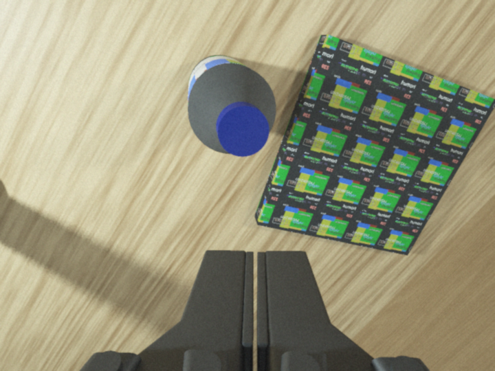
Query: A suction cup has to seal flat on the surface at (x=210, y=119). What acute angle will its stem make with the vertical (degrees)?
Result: 62°
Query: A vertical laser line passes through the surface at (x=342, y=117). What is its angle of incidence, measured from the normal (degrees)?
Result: 0°
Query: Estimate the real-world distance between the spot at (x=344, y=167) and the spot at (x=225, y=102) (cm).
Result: 22.5 cm
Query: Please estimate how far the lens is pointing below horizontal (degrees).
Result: 64°
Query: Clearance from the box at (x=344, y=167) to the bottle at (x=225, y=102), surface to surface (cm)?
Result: 5.5 cm
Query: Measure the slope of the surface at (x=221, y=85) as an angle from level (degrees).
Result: 62°
